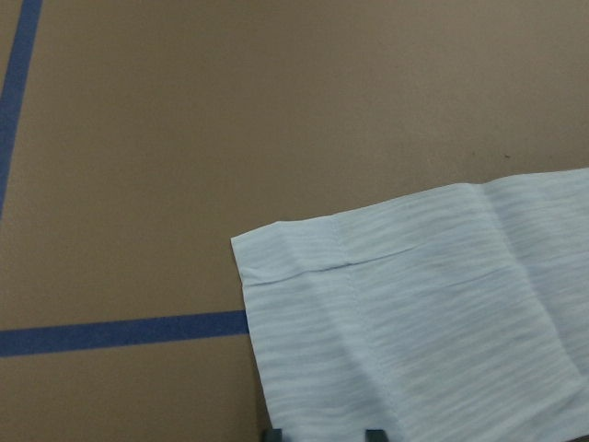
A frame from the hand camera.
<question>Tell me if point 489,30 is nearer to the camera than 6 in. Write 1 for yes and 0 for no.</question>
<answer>0</answer>
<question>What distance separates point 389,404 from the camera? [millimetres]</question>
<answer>Around 167 mm.</answer>
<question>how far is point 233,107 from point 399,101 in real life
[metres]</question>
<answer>Around 0.10 m.</answer>
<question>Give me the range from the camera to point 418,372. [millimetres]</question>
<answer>Around 175 mm.</answer>
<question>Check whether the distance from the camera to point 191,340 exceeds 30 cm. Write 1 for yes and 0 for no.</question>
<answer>0</answer>
